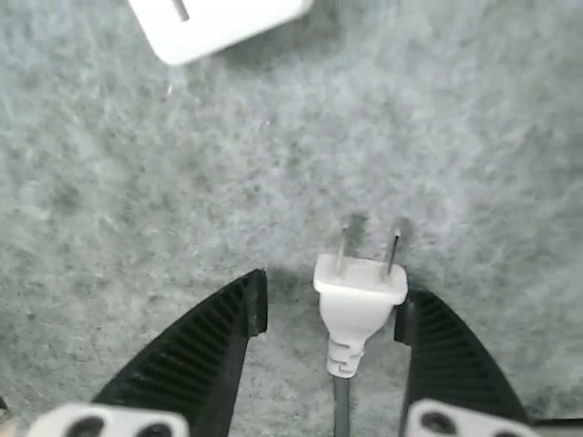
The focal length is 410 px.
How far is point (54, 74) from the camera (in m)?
0.101
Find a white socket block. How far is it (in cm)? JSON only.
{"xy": [185, 31], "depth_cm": 7.4}
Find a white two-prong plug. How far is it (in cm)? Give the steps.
Pixel: (359, 290)
Edges: (320, 308), (406, 294)
Span in pixels = sqrt((406 - 320)**2 + (308 - 294)**2) = 87 px
True span ~ 2.4 cm
Depth = focal length * true span / span in pixels = 410 * 2.4 / 87 = 11.3 cm
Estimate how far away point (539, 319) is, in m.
0.118
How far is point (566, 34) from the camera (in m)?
0.083
